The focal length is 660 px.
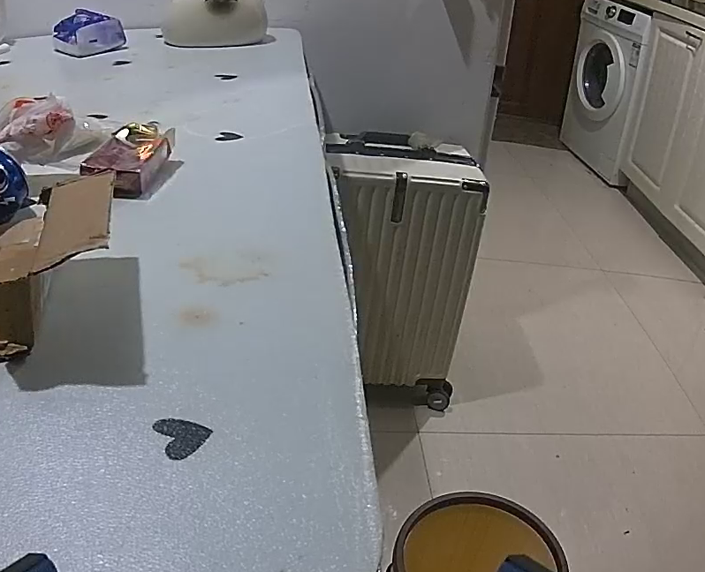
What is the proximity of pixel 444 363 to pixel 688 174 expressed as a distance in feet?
4.889

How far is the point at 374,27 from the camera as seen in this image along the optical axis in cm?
122.6

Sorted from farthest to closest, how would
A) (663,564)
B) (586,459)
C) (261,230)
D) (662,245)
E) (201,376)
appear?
(662,245)
(586,459)
(663,564)
(261,230)
(201,376)

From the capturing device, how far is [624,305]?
1946 millimetres

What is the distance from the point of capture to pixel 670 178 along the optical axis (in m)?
2.356

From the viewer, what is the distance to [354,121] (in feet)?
4.339

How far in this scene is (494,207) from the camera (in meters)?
2.432

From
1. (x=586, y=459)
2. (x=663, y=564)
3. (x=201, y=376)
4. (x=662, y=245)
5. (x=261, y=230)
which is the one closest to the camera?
(x=201, y=376)

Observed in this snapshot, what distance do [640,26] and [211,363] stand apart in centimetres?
278.2

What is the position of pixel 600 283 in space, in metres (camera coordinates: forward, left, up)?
(2.039, -0.801, 0.031)

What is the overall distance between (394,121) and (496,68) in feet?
0.795

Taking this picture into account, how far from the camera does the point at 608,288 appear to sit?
2030 millimetres

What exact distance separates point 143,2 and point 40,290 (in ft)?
3.258

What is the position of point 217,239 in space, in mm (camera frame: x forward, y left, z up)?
(451, 92, 33)

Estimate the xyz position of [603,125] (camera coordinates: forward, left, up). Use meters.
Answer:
(2.842, -1.158, 0.770)

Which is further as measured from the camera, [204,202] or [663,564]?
[663,564]

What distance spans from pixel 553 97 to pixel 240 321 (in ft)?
11.128

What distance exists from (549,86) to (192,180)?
3.206 metres

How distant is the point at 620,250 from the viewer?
2.287 meters

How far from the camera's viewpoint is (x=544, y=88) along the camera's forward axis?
3.350 metres

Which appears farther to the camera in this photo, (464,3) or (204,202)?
(464,3)

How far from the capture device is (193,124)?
671 mm

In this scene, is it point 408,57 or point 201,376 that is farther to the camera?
point 408,57
